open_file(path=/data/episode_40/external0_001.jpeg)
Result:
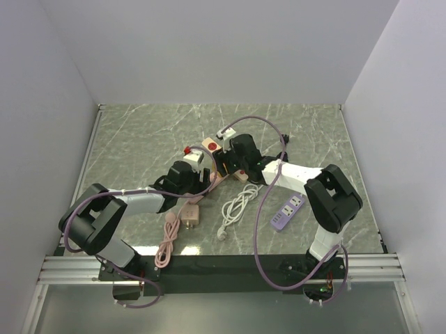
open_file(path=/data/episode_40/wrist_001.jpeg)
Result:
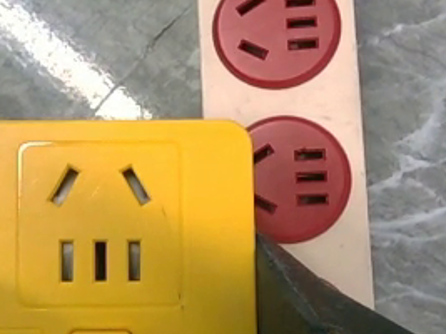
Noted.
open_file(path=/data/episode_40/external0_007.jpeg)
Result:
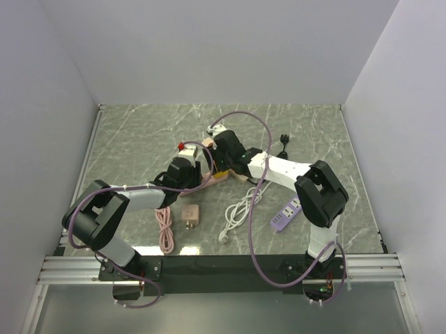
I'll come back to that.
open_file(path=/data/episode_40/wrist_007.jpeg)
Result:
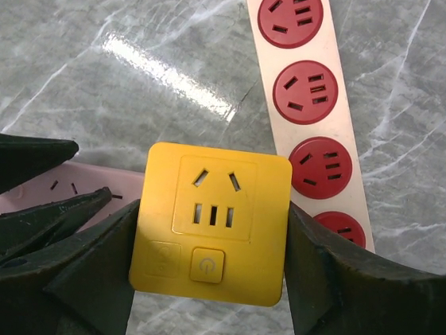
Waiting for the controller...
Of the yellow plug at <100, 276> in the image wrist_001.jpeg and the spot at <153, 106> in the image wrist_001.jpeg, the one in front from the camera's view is the yellow plug at <100, 276> in the image wrist_001.jpeg.
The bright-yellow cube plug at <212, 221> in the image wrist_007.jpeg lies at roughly 12 centimetres from the camera.
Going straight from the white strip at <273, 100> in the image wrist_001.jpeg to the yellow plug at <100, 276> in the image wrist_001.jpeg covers 9 centimetres.
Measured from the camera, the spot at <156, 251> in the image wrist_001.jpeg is 12 centimetres away.
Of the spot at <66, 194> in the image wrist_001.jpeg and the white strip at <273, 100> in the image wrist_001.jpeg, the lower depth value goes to the spot at <66, 194> in the image wrist_001.jpeg.
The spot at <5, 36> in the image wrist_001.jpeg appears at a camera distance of 22 centimetres.
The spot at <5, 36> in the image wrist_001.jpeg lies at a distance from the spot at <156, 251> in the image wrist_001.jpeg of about 13 centimetres.
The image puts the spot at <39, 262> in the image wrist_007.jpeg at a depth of 8 centimetres.
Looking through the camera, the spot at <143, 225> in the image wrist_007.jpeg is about 12 centimetres away.
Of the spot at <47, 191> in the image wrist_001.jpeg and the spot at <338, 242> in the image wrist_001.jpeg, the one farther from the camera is the spot at <338, 242> in the image wrist_001.jpeg.
